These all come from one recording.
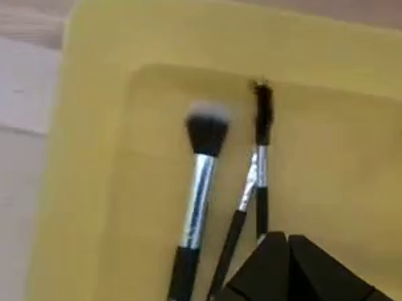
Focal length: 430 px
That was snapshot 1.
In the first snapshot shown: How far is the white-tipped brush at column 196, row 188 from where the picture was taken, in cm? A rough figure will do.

22 cm.

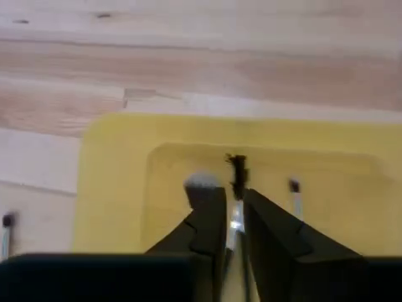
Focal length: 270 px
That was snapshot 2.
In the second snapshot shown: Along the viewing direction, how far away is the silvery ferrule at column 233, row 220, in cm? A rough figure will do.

19 cm.

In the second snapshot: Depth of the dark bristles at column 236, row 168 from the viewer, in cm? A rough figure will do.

19 cm.

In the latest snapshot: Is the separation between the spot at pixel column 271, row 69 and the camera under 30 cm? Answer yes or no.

Yes.

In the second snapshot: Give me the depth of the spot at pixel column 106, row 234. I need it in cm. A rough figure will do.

21 cm.

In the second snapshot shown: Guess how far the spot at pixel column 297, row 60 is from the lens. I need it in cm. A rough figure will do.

19 cm.

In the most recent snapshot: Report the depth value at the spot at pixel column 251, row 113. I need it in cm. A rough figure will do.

19 cm.

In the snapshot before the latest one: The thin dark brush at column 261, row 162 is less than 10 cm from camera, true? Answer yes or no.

No.

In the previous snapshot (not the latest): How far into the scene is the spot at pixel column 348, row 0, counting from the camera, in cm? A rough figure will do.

23 cm.

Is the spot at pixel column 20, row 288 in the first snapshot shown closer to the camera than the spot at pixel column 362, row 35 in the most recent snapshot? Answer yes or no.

No.

